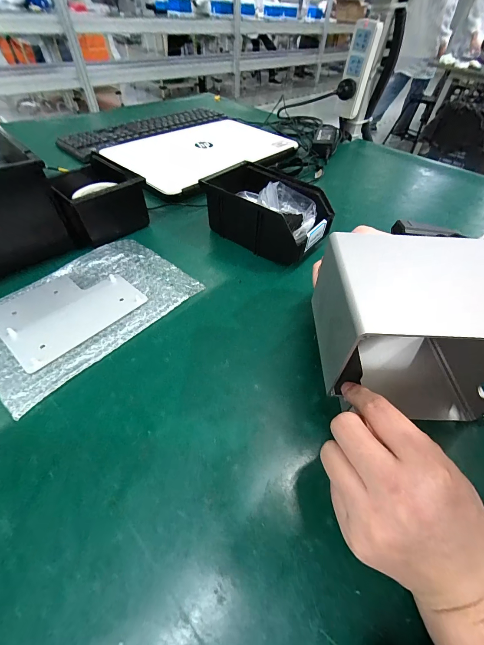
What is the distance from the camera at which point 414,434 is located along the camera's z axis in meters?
0.154

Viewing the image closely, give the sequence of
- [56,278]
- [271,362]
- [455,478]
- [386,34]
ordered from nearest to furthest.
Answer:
[455,478]
[271,362]
[56,278]
[386,34]

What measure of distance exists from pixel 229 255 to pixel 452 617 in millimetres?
384

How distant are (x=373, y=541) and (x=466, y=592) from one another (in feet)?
0.171

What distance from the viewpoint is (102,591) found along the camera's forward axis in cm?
18.7

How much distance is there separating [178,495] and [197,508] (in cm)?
1.8

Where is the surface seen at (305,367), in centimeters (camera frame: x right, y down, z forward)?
(6.8, 4.6, 28.9)

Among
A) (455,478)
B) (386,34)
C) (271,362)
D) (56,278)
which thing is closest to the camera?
(455,478)

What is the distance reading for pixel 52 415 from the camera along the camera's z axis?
255mm

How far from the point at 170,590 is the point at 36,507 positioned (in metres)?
0.115

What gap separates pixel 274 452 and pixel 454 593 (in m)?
0.128

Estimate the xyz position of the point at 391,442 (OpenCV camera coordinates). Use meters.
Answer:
(0.085, 0.067, 0.155)

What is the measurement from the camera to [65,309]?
12.88 inches

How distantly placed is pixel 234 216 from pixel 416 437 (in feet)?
1.078

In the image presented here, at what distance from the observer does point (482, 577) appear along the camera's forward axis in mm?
141

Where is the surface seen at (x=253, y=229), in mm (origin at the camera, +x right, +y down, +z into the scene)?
(17, -128, 370)

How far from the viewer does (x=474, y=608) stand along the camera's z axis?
5.49 inches

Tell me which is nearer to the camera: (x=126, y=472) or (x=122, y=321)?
(x=126, y=472)

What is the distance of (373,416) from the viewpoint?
169 mm

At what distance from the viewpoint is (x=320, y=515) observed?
0.211 metres

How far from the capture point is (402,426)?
0.520 ft

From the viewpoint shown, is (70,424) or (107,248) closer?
(70,424)

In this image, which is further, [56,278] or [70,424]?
[56,278]
